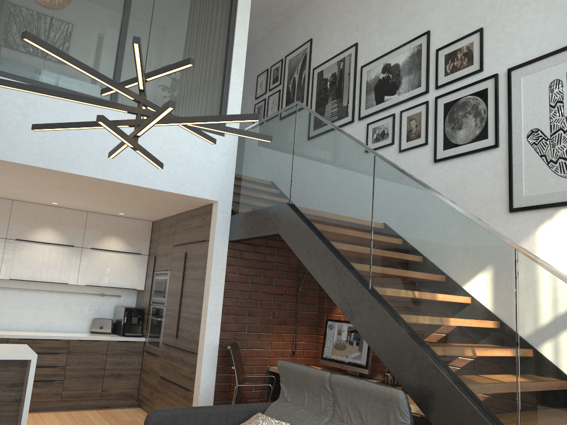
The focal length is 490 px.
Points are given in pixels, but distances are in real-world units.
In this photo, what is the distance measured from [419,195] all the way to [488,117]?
149 centimetres

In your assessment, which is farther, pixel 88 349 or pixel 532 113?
pixel 88 349

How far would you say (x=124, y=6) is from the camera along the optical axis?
4.82 metres

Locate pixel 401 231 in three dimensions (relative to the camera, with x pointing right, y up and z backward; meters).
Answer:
(0.75, -0.12, -3.14)

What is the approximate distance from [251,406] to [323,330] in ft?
6.53

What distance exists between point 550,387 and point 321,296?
136 inches

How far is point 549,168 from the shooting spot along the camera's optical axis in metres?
3.56

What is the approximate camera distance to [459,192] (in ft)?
13.8

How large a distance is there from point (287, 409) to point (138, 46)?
8.91 ft

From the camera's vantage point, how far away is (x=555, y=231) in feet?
11.4

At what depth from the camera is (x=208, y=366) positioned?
4.82 metres

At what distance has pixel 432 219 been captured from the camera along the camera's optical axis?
2.94 metres

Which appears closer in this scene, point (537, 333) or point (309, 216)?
point (537, 333)

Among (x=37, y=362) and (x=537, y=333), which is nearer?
(x=537, y=333)

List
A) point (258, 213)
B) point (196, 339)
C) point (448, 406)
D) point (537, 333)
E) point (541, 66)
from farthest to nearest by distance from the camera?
1. point (196, 339)
2. point (258, 213)
3. point (541, 66)
4. point (448, 406)
5. point (537, 333)

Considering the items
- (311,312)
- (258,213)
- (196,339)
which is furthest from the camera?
(311,312)

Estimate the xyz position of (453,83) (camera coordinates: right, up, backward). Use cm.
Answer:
(154, 117, -447)

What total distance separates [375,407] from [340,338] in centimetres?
211

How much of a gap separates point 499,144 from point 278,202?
1.92m

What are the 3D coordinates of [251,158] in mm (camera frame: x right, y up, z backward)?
(-328, 556, -5053)

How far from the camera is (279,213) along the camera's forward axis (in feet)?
14.2

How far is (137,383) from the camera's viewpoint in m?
6.19

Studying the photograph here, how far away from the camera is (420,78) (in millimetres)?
4806
